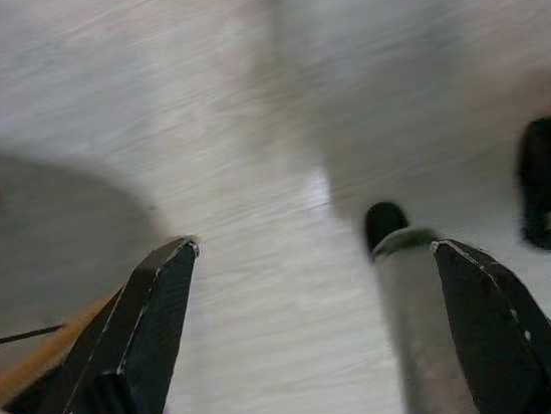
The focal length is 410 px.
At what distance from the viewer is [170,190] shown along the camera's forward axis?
66.4 cm

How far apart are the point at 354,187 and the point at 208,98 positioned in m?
0.264

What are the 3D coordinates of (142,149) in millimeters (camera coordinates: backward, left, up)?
(-661, 213, 92)

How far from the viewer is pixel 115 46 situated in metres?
0.645

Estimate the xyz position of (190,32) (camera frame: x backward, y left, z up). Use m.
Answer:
(-0.623, 0.130, 0.265)

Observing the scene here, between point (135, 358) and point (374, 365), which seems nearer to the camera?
point (135, 358)

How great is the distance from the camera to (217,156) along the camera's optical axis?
0.643 m

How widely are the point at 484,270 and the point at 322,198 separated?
55.0 cm

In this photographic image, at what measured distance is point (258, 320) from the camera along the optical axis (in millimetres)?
680

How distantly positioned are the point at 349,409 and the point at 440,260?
2.168 ft

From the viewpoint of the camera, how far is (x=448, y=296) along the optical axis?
106mm

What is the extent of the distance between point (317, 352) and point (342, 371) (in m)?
0.052

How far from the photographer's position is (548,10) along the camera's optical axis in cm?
55.4

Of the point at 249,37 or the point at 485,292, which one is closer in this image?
the point at 485,292

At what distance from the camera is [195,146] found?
0.646m

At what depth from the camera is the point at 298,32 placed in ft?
1.977

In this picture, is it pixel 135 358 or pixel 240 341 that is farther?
pixel 240 341
